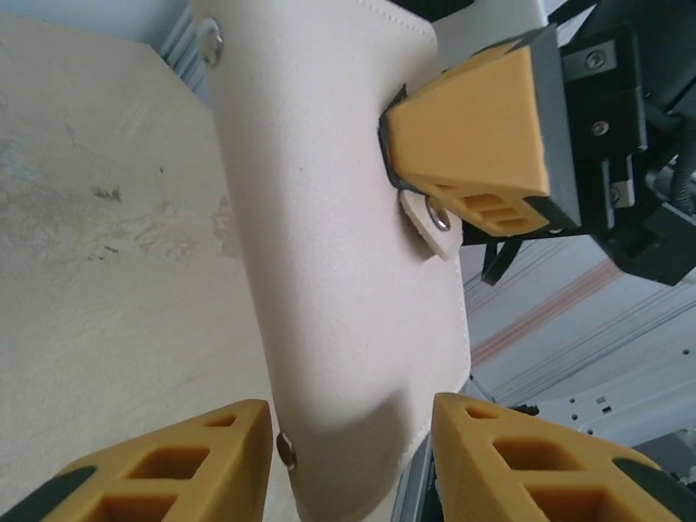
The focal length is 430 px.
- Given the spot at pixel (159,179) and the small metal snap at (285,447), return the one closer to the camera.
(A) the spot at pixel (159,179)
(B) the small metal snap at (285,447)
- B
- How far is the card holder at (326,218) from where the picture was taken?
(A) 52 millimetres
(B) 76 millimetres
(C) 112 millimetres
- B
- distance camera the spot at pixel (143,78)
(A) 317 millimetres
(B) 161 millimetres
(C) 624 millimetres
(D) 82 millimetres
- C
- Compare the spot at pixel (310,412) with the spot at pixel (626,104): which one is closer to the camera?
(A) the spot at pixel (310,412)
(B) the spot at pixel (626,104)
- A
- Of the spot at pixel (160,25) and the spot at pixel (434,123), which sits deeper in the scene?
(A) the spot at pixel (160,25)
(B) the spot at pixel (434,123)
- A
